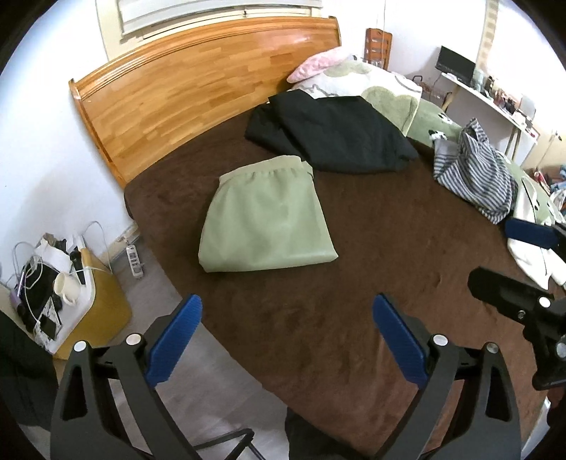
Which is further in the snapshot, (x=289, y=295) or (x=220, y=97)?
(x=220, y=97)

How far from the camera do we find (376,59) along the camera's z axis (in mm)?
1427

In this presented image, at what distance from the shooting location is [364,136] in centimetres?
65.0

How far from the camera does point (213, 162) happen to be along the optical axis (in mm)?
683

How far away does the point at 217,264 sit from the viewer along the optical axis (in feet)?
1.424

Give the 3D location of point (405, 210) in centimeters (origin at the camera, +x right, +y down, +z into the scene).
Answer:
(36.8, -7.3, 58.5)

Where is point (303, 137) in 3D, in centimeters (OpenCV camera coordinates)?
(6.3, -31.3, 65.1)

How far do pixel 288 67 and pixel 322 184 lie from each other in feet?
2.496

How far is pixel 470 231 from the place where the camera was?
53.5 cm

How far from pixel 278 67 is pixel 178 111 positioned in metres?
0.551

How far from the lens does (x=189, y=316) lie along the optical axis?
0.303 ft

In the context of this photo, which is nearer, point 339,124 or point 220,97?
point 339,124

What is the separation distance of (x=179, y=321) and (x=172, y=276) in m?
0.447

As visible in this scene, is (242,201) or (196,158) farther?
(196,158)

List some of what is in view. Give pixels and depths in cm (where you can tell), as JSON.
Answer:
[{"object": "striped garment", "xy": [477, 176]}, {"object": "brown bed cover", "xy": [353, 301], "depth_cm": 44.0}, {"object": "black garment", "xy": [335, 134], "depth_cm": 65.5}, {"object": "light green garment", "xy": [265, 216], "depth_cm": 48.2}, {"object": "desk", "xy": [495, 102]}, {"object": "green-and-white quilt", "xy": [382, 88], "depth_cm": 66.1}]

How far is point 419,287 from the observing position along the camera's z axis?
452 millimetres

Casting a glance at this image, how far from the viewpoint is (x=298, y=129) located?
0.658 metres

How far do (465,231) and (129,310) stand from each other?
139.3 centimetres
